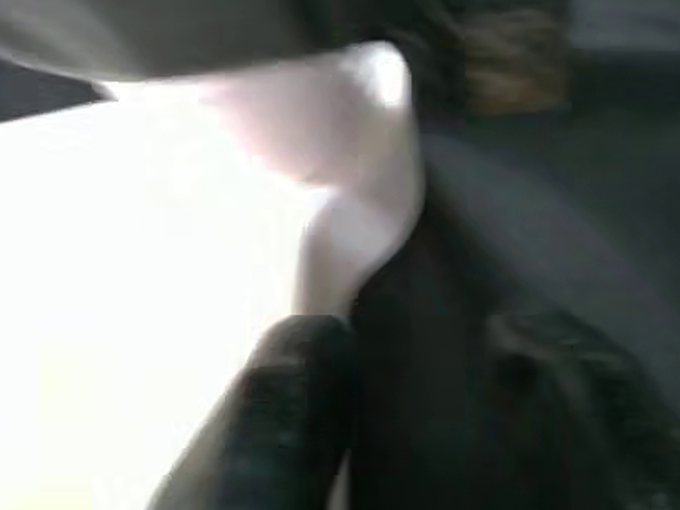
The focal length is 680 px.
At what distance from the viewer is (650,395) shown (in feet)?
0.230

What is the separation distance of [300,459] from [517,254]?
0.093 metres

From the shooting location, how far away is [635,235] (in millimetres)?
141

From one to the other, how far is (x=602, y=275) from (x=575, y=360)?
0.225 feet

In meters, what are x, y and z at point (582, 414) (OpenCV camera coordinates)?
(0.025, 0.016, 0.068)

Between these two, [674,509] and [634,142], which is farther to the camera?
[634,142]

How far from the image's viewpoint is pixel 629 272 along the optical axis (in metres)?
0.137

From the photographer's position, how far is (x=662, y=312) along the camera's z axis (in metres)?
0.130

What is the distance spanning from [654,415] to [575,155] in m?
0.098

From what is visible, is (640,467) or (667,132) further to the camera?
(667,132)

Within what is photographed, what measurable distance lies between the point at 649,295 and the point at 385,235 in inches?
2.17

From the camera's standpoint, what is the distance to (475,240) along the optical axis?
14.7 centimetres

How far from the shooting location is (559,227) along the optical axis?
14.6 cm

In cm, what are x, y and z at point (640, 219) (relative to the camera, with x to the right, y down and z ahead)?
(6.4, -0.8, 14.3)

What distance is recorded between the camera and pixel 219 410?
7.2 centimetres

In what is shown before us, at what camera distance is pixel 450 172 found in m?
0.156

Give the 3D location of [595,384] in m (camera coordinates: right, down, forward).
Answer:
(0.027, 0.014, 0.071)

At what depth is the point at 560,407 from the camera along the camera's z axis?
7.0 cm

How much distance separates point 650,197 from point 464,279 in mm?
45

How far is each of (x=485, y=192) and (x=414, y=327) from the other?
0.122 ft
